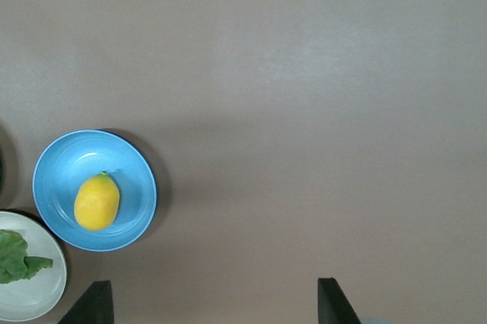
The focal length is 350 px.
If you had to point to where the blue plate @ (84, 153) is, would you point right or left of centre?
left
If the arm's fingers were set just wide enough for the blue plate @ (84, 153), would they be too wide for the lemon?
yes
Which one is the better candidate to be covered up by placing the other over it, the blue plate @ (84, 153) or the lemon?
the lemon
